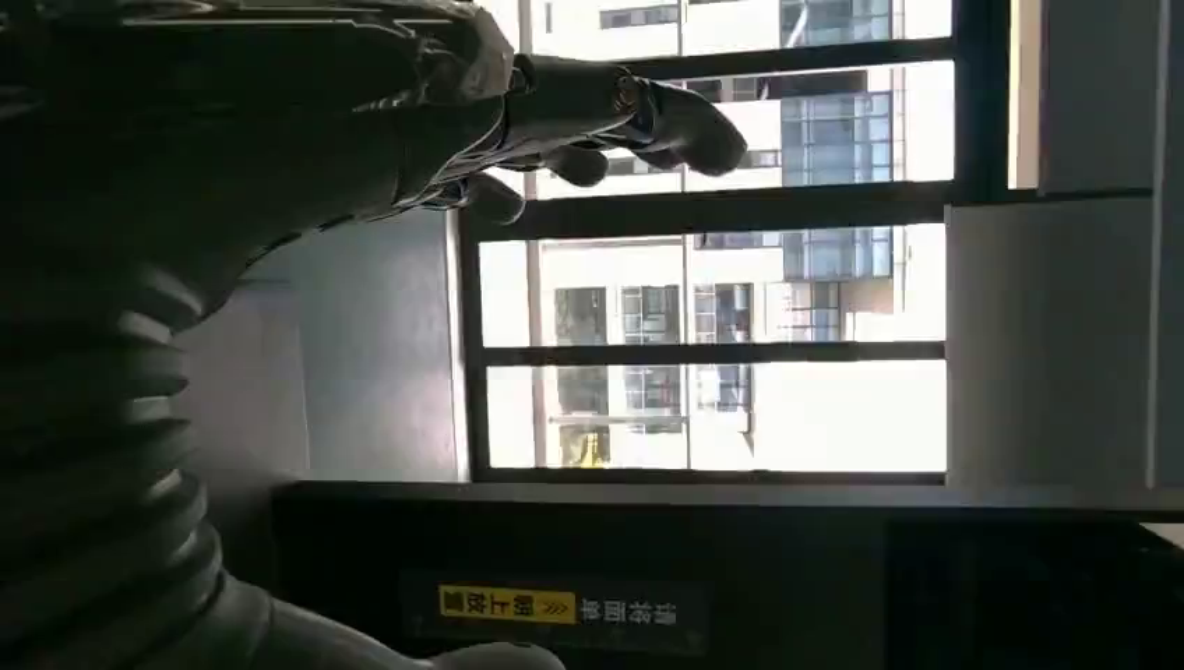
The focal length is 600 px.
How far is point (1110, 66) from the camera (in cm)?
181.9
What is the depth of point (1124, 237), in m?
1.811
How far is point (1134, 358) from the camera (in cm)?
179.7
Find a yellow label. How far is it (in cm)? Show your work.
Location: (524, 606)
Endpoints: (441, 600), (576, 609)
Apparent size = sqrt((576 - 441)**2 + (609 - 600)**2) = 135 px
True size ~ 9.2 cm
Distance = focal length * true size / apparent size = 600 * 9.2 / 135 = 40.9 cm
